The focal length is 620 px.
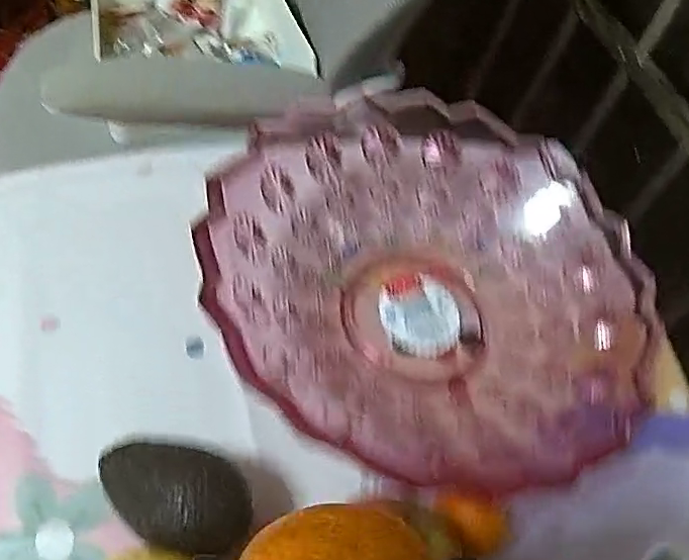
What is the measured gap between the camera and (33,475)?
290mm

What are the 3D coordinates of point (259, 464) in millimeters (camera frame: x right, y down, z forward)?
(-46, 98, 321)

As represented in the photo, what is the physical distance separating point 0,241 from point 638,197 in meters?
0.595

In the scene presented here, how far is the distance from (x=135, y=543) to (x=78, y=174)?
0.262 metres

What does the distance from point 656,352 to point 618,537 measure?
11.8cm

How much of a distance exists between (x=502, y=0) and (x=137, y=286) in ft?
2.220

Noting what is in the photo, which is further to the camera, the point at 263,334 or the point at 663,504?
the point at 663,504

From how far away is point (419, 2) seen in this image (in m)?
0.520

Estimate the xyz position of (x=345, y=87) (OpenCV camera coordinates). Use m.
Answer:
(0.001, -0.193, 0.601)

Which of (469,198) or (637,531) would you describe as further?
(469,198)

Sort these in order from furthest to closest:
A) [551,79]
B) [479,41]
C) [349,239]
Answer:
1. [479,41]
2. [551,79]
3. [349,239]

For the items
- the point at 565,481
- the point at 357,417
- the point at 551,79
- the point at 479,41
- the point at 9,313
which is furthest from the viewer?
the point at 479,41

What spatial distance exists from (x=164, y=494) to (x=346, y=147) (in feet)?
0.825

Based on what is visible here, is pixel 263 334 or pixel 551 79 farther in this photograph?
pixel 551 79

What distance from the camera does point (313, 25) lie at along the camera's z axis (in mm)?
683

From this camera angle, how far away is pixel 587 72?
0.664 meters

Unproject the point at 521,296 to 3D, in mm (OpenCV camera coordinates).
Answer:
(119, 8, 410)

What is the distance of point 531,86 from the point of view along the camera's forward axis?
0.770 m

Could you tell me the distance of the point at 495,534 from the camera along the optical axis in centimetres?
28.7

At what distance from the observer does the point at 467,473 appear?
27.6cm

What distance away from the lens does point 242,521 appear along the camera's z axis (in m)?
0.262

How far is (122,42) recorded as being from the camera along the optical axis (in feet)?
2.364

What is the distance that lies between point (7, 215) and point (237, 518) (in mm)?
270
